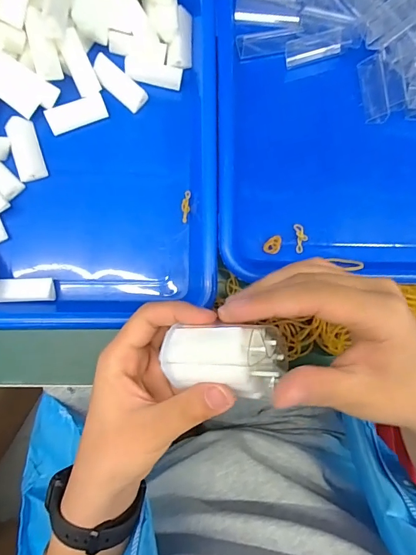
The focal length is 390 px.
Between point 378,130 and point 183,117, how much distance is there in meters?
0.17

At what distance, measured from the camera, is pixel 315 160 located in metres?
0.34

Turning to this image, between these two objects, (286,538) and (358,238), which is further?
(358,238)

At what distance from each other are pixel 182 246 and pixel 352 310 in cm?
16.1

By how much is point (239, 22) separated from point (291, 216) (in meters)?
0.17

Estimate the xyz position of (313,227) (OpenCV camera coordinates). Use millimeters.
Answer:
(89, -42, 330)

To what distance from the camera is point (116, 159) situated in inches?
12.76

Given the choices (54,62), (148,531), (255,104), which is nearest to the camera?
(148,531)

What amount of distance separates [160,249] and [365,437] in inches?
9.55

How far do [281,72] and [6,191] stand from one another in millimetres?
247

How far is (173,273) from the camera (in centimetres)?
31.8

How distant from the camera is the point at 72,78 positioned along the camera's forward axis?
307 millimetres

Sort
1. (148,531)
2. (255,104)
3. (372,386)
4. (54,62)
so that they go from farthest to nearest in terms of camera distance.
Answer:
(255,104), (54,62), (148,531), (372,386)

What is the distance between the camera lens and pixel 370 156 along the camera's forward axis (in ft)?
1.13

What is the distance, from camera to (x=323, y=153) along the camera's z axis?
340 mm

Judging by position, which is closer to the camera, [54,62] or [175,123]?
[54,62]

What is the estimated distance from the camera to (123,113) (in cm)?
32.0

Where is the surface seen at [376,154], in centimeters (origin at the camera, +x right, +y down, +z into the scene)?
(14.9, -10.8, 34.5)

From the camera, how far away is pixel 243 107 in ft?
1.03

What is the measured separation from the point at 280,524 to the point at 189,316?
0.600 feet

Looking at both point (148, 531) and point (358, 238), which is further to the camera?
point (358, 238)

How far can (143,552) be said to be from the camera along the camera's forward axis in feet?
0.79

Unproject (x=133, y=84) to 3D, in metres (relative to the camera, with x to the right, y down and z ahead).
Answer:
(-0.060, -0.153, 0.313)
